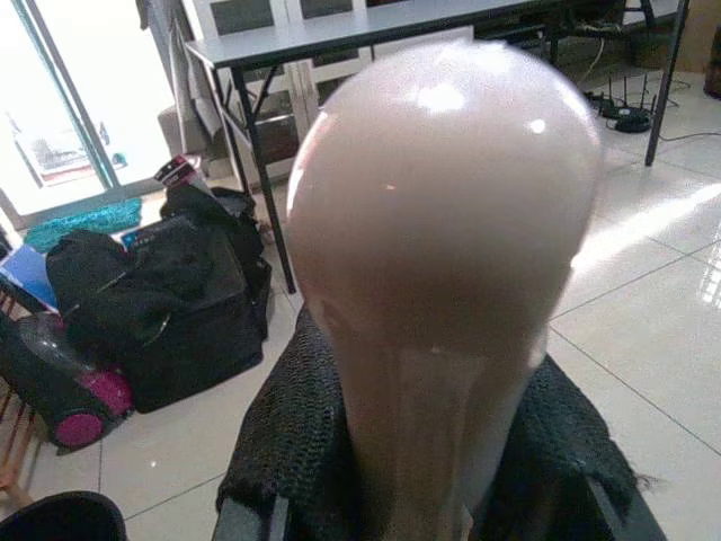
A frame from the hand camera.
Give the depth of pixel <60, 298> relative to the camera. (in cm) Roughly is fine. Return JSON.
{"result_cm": 97}

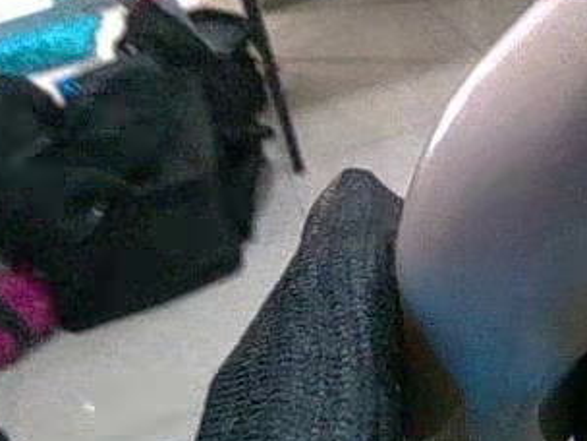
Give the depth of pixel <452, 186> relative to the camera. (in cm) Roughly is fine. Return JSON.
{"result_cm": 6}

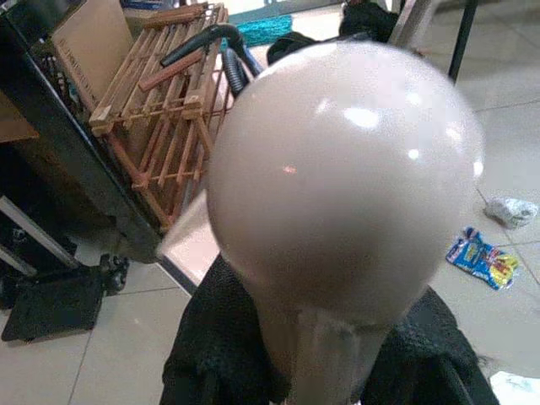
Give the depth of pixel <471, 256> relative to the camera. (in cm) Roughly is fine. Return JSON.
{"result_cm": 84}

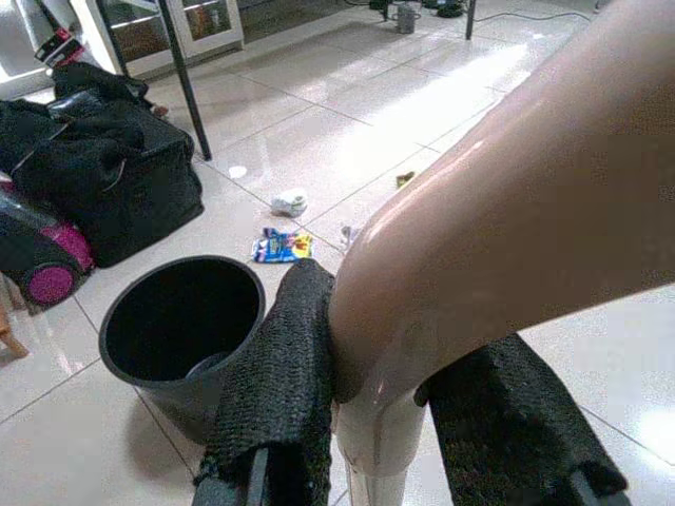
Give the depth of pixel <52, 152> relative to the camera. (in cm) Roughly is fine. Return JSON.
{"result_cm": 90}

